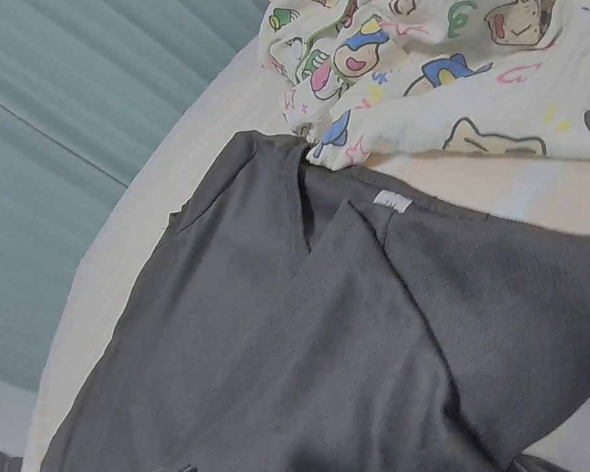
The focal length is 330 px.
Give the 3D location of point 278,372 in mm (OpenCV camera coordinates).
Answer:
(-8, 62, 143)

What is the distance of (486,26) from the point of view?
15.2cm

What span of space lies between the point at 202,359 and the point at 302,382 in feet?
0.311

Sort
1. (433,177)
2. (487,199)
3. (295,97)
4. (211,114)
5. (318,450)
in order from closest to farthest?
(318,450) < (487,199) < (433,177) < (295,97) < (211,114)

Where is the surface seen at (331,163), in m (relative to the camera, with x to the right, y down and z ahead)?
(0.021, -0.044, 0.203)

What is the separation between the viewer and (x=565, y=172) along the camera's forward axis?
0.107m

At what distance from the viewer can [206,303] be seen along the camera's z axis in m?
0.236

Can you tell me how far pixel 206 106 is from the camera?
2.757 feet

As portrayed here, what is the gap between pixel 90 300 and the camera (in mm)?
646

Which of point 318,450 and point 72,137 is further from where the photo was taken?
point 72,137

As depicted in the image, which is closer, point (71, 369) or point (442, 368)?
point (442, 368)

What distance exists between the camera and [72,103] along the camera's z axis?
1310 millimetres

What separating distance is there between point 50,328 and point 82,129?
3.813 feet

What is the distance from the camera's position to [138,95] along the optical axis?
55.00 inches

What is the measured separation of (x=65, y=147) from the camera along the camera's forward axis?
137.4cm

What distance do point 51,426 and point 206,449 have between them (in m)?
0.557

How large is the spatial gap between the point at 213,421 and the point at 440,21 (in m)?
0.240

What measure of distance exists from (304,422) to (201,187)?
279mm

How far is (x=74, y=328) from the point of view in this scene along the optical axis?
671 millimetres

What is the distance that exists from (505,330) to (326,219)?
0.119m

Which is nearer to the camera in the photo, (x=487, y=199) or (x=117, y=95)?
(x=487, y=199)

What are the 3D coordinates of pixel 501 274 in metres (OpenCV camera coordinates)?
(0.065, 0.010, 0.093)

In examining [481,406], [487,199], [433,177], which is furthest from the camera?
[433,177]
